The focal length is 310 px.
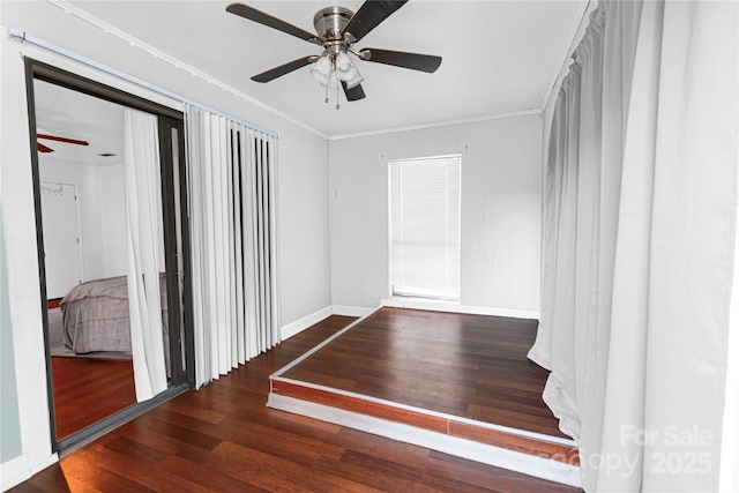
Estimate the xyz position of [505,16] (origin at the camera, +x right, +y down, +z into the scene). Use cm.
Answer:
(88, -149, 200)

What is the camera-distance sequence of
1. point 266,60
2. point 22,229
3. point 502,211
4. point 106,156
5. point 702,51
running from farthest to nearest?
point 106,156 → point 502,211 → point 266,60 → point 22,229 → point 702,51

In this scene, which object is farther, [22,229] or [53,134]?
[53,134]

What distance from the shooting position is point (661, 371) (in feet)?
3.17

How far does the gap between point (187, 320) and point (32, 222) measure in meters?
1.22

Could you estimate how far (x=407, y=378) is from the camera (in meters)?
2.42

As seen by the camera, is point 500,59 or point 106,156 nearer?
point 500,59

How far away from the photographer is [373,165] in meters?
4.46

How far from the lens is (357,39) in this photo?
5.75ft

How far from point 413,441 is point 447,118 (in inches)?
139

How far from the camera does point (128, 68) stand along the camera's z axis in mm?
2160

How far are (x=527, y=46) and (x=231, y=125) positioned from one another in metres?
2.57

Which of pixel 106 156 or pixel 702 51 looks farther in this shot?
pixel 106 156

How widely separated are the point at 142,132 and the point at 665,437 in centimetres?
336

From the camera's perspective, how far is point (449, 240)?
4.18 metres

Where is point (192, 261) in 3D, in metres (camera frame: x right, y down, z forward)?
(-1.49, 0.13, 2.59)

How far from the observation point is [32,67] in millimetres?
1687

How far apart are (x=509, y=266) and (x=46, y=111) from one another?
5474 millimetres

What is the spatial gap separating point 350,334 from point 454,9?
9.70 feet

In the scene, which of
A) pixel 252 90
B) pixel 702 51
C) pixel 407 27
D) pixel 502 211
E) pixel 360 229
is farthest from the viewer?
pixel 360 229

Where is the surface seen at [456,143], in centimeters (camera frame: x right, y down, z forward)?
(114, -134, 402)

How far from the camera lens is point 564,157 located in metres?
2.27

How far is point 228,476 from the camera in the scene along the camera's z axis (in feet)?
5.45
